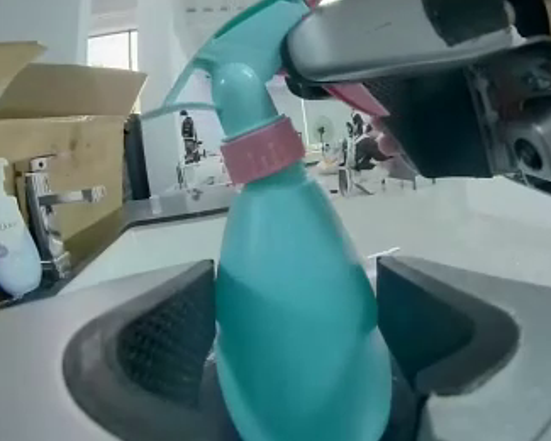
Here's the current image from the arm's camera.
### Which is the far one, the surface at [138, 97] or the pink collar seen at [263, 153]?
That would be the surface at [138, 97].

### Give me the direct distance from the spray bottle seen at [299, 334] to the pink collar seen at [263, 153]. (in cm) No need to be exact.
I get 7 centimeters.

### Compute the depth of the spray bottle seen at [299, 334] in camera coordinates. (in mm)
Estimated at 105 millimeters.

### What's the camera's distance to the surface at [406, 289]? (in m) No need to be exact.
Looks like 0.10 meters.

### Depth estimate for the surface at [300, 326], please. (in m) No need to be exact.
Looks like 0.10 meters.

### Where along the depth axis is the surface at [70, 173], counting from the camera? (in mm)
464 millimeters or so.

